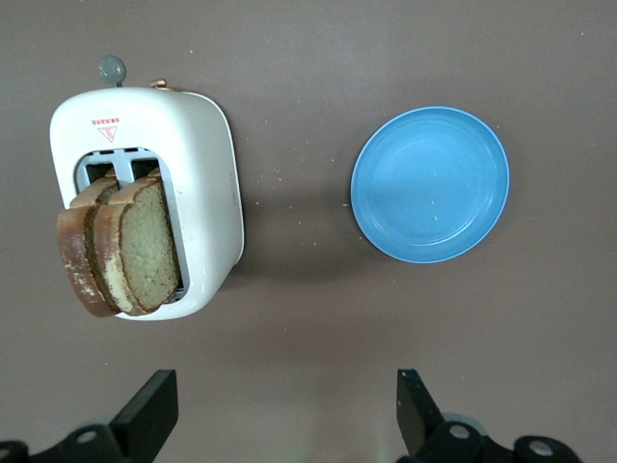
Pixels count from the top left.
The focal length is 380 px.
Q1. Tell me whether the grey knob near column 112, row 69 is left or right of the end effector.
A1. left

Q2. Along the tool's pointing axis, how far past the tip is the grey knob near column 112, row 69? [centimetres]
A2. 17.1

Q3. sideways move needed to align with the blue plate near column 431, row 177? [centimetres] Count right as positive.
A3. +16.4

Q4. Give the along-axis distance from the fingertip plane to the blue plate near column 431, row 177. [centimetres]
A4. 32.9

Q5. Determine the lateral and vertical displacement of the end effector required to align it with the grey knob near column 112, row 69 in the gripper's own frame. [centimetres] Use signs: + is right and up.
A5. (-16.1, +19.0)

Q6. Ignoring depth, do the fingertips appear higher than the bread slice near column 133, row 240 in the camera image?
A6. No.

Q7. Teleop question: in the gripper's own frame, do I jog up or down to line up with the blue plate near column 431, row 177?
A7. up

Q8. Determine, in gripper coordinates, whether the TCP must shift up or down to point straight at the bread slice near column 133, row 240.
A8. up

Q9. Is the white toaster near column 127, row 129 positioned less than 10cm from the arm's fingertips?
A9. No.

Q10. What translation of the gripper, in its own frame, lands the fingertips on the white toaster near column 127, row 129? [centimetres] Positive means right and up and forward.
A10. (-14.7, +13.9, +16.5)

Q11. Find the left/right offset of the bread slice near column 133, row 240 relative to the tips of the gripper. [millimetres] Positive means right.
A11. -131

